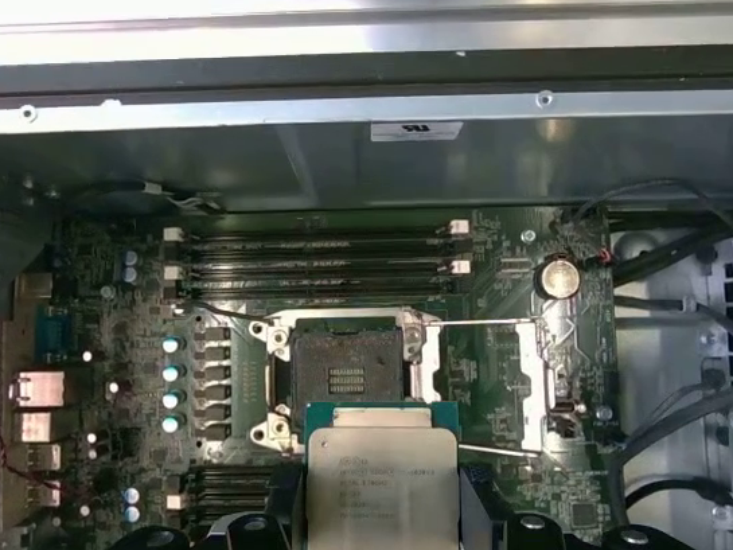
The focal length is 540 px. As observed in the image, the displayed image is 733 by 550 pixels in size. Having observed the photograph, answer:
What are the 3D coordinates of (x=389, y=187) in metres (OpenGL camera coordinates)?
(0.011, 0.041, -0.252)

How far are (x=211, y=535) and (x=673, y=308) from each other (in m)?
0.28

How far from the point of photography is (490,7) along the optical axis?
32.5 cm

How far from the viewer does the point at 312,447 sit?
15.3 centimetres

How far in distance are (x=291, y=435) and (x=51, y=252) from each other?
161mm

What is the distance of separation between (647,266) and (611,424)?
88 mm

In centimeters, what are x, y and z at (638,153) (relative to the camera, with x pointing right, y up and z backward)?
(10.5, 4.7, -20.9)

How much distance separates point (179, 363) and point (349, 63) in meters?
0.20

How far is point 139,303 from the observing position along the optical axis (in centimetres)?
28.4

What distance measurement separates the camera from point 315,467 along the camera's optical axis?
0.15m

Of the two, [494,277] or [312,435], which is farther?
[494,277]

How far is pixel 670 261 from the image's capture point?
0.30 metres

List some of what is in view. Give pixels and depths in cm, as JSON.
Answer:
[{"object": "thin locking lever", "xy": [223, 313], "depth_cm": 28.2}, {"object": "cpu cover", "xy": [544, 393], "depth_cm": 23.5}]

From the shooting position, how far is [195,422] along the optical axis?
0.915ft

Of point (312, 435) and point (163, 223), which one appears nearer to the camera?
point (312, 435)

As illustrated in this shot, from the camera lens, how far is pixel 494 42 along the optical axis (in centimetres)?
32.2

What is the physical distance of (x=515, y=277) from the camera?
28.8 cm
